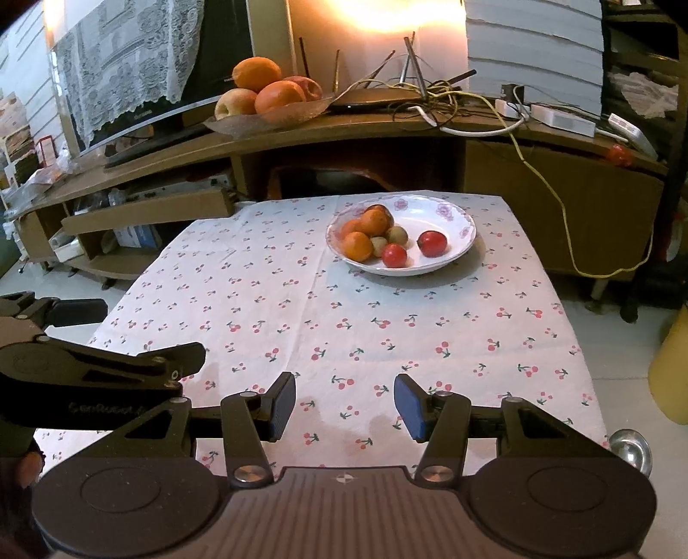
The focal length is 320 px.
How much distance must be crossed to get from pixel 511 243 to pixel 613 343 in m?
0.465

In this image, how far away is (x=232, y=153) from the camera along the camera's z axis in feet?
1.673

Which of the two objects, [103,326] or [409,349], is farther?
[103,326]

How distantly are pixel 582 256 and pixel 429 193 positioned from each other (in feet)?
1.074

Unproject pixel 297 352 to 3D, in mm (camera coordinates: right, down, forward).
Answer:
(-45, 46, 291)

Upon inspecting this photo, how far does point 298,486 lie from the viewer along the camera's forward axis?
5.3 centimetres

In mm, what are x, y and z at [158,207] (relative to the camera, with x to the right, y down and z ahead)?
(-391, -202, 566)

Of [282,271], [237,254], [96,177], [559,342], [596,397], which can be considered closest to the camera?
[596,397]

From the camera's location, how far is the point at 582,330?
583 millimetres

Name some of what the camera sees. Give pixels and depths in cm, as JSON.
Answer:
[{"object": "plate", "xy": [466, 234], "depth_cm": 35.5}]

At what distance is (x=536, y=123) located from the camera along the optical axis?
0.470 m

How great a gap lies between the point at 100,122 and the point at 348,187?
848 millimetres

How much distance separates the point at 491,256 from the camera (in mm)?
357

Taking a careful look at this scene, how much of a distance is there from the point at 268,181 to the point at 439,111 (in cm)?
34.8

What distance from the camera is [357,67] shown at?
683 millimetres

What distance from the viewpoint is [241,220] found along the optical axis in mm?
522

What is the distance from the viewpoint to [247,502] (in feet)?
0.154

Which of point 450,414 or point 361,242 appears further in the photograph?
point 361,242
